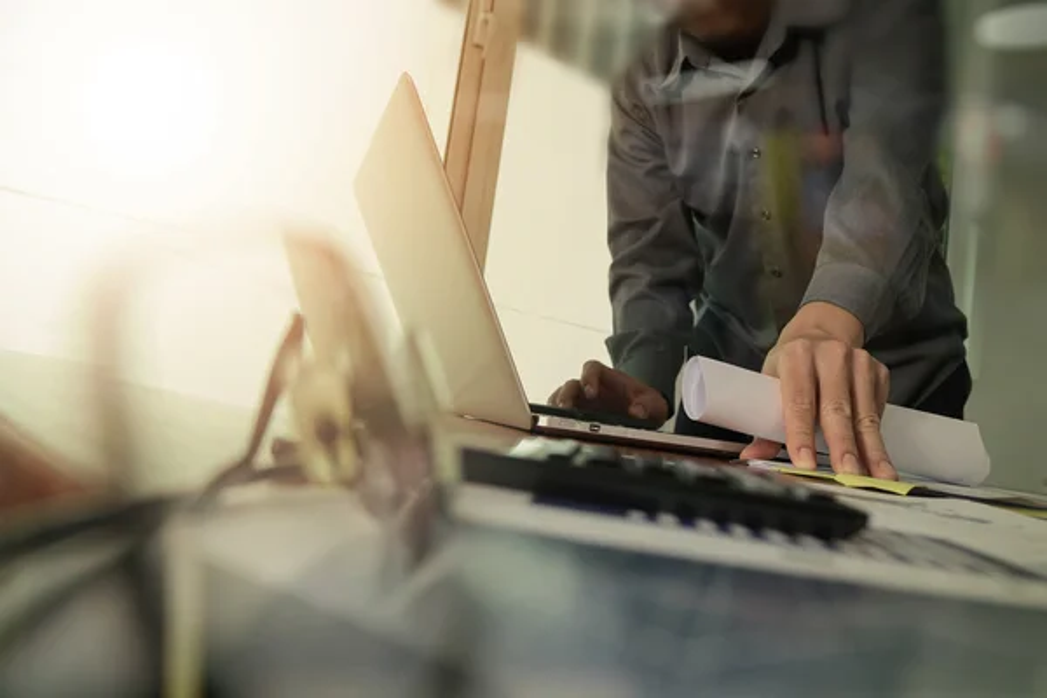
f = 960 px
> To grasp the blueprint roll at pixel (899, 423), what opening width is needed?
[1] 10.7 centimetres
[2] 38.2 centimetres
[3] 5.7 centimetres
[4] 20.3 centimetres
[3] 5.7 centimetres
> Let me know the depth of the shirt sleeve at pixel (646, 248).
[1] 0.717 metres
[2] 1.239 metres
[2] 1.239 metres
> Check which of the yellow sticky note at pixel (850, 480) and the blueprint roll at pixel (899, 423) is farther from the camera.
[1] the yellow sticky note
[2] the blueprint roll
[2] the blueprint roll
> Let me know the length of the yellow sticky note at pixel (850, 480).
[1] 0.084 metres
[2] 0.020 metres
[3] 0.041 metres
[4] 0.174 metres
[1] 0.084 metres
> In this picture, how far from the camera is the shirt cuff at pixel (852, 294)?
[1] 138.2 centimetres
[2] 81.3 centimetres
[2] 81.3 centimetres
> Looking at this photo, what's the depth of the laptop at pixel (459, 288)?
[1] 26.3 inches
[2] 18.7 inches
[1] 26.3 inches
